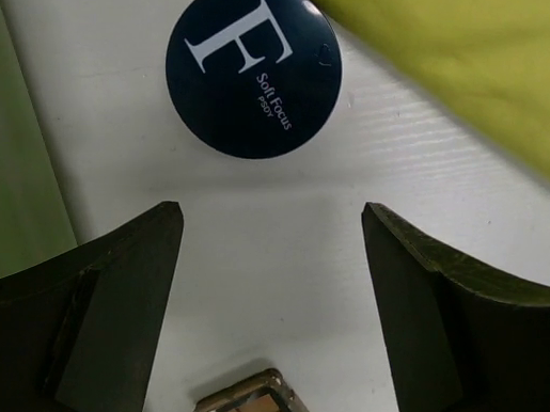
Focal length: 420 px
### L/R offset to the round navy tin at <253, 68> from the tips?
left 0.6 centimeters

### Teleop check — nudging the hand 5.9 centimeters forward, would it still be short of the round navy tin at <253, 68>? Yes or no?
no

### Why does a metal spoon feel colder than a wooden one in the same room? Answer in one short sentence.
Metal conducts heat away from your hand faster than wood does.

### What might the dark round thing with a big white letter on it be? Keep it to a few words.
Probably a cosmetic compact

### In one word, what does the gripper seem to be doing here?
Reaching

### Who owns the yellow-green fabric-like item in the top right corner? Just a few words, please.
Can't tell from the photo

